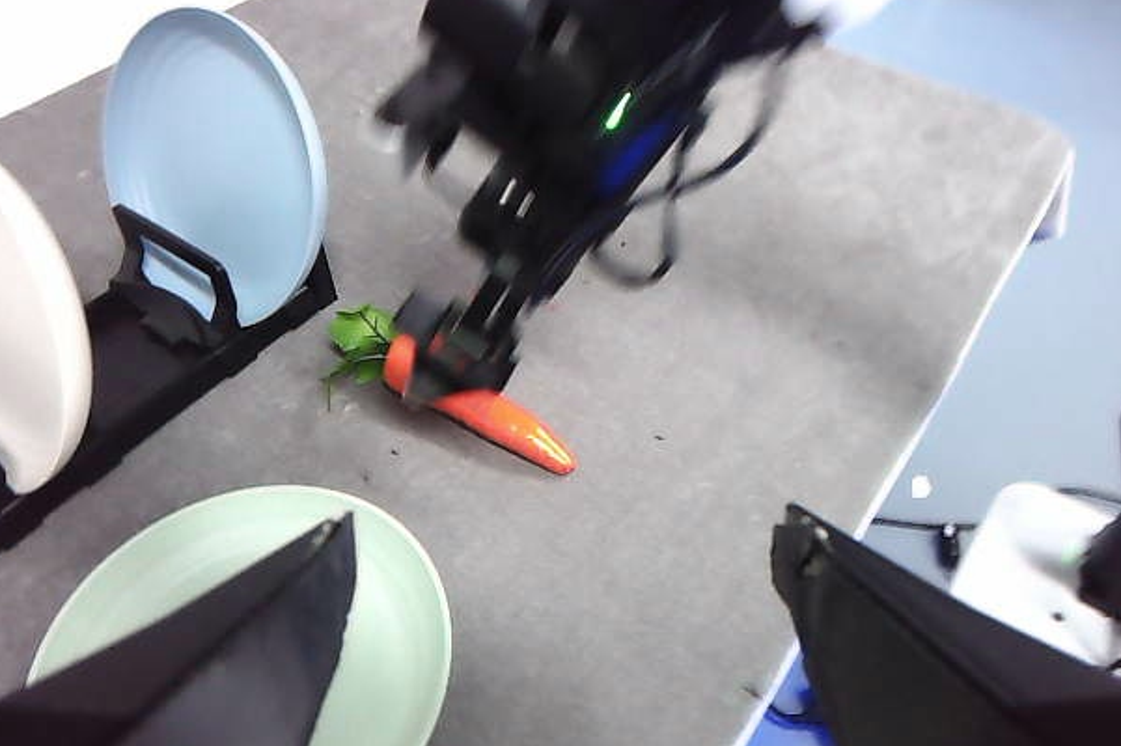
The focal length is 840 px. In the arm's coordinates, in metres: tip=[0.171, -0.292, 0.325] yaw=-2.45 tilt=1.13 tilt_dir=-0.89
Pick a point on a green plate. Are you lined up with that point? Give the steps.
Green plate: at (381, 707)
Going straight down, the gripper lands: below the image
Gap right in the image ≈ -0.088 m
Gap up in the image ≈ 0.101 m
Image right, in the arm's axes = (cos(yaw), sin(yaw)) = (cos(-2.45), sin(-2.45)) = (-0.770, -0.638)
Image up, in the arm's axes = (-sin(yaw), cos(yaw)) = (0.638, -0.770)
Move = gap right × image right + gap up × image up = -0.088 × (-0.770, -0.638) + 0.101 × (0.638, -0.770) = (0.132, -0.022) m
Target = tip + move = (0.171, -0.292) + (0.132, -0.022) = (0.303, -0.314) m
Distance to move = √(0.132² + (-0.022)²) = 0.134 m
Lined up (within 0.02 m)? 0.134 ≥ 0.02, so no
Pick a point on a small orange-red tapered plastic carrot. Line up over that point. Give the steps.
Small orange-red tapered plastic carrot: at (485, 411)
Going straight down, the gripper lands: below the image
Gap right in the image ≈ -0.045 m
Gap up in the image ≈ 0.269 m
Image right, in the arm's axes = (cos(yaw), sin(yaw)) = (cos(-2.45), sin(-2.45)) = (-0.770, -0.638)
Image up, in the arm's axes = (-sin(yaw), cos(yaw)) = (0.638, -0.770)
Move = gap right × image right + gap up × image up = -0.045 × (-0.770, -0.638) + 0.269 × (0.638, -0.770) = (0.206, -0.178) m
Target = tip + move = (0.171, -0.292) + (0.206, -0.178) = (0.377, -0.470) m
Distance to move = √(0.206² + (-0.178)²) = 0.272 m
Lined up before the move (within 0.02 m)? 0.272 ≥ 0.02, so no
